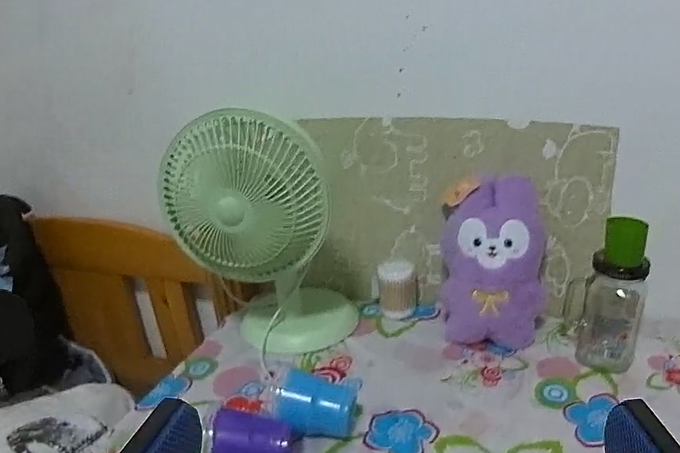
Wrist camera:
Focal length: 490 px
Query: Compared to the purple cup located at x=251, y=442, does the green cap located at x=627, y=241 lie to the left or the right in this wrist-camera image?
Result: right
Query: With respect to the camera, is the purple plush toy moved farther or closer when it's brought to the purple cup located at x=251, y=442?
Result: closer
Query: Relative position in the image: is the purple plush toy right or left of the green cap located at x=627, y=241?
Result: left
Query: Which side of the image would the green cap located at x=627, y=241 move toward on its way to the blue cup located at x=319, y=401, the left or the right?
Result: left
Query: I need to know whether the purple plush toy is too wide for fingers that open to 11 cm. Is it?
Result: Yes
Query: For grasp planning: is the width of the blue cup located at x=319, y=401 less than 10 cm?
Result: Yes
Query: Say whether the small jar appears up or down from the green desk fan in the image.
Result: down
